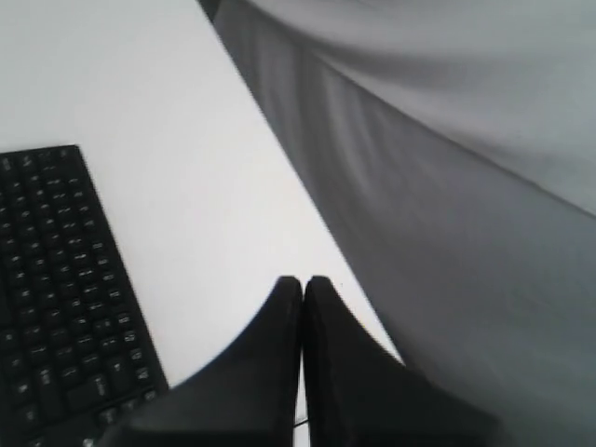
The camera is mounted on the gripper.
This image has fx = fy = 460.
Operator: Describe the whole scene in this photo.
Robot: A black keyboard, partly out of frame, rests on a plain white surface, with draped grey fabric beyond the surface's edge. Dark pointed gripper fingers reach in from the bottom of the view.
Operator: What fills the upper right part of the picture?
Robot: Grey draped fabric
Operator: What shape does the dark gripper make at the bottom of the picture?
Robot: It tapers upward to a point, roughly like a triangle.
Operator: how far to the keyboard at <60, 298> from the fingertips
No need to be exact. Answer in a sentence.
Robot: It's 40 cm.
